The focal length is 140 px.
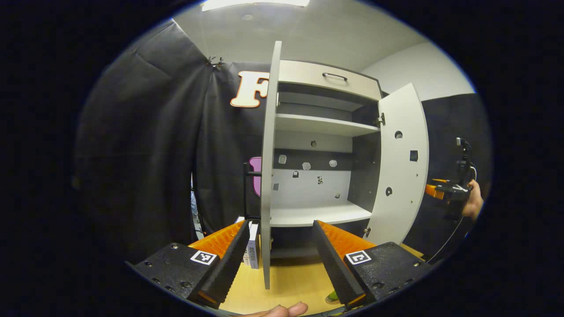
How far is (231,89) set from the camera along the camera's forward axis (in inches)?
27.29

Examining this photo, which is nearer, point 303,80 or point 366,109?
point 303,80

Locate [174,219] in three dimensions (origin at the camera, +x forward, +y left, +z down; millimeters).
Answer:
(456, 495, 302)

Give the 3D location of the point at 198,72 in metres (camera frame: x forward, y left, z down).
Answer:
(0.503, 0.438, -0.536)

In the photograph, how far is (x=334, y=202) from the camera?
0.743 metres

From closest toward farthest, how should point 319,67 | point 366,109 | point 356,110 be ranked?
point 319,67
point 366,109
point 356,110

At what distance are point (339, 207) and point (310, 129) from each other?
1.582 feet

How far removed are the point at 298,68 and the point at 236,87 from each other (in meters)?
0.411

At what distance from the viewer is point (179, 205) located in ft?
1.670

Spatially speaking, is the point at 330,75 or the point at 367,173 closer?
the point at 330,75

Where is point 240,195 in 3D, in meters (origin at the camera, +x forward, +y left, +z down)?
(0.759, 0.236, 0.219)

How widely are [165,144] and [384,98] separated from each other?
93.9 centimetres

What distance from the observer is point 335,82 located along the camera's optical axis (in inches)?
18.71

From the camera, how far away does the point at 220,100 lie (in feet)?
2.255

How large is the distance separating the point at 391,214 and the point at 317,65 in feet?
2.484

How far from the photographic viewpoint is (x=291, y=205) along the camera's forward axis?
0.697 meters

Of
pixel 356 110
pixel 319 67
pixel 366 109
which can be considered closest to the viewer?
pixel 319 67

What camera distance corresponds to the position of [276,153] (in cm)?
74.2

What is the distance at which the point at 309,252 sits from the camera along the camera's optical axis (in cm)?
50.5

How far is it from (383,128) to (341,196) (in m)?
0.510

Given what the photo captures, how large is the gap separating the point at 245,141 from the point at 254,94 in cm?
31.5

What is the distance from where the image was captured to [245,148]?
740mm

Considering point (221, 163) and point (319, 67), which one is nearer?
point (319, 67)
